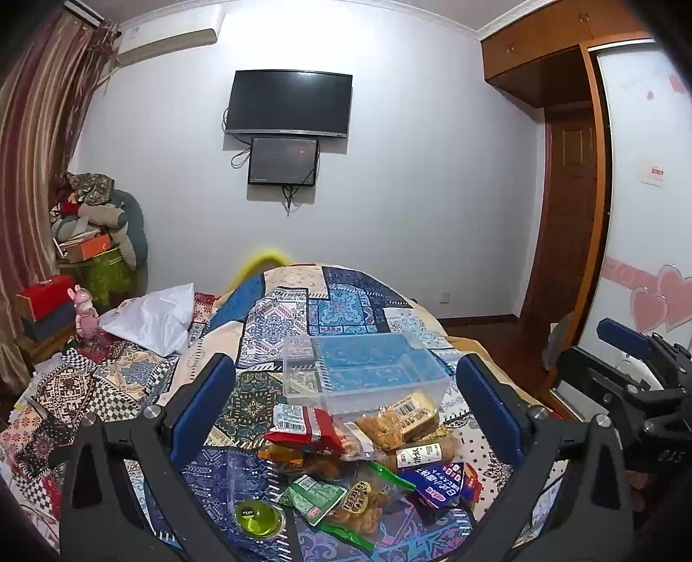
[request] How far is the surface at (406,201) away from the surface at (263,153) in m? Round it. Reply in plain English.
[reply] Measured point to point, the surface at (406,201) and the surface at (263,153) are 0.9 m apart.
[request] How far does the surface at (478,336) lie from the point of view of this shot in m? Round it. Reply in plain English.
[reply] The distance between the lens and the surface at (478,336) is 1.9 m.
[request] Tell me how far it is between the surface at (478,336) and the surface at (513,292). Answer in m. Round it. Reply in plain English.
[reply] A string stretched from the surface at (478,336) to the surface at (513,292) would measure 0.6 m.
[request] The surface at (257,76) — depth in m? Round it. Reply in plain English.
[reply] From the lens, the surface at (257,76) is about 1.2 m away.
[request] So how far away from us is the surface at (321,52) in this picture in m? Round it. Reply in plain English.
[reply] In this image, the depth of the surface at (321,52) is roughly 1.2 m.
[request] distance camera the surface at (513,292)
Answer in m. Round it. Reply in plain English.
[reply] From the viewpoint of this photo, the surface at (513,292) is 2.1 m away.
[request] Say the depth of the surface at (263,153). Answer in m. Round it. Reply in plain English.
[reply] The distance from the camera to the surface at (263,153) is 1.3 m.
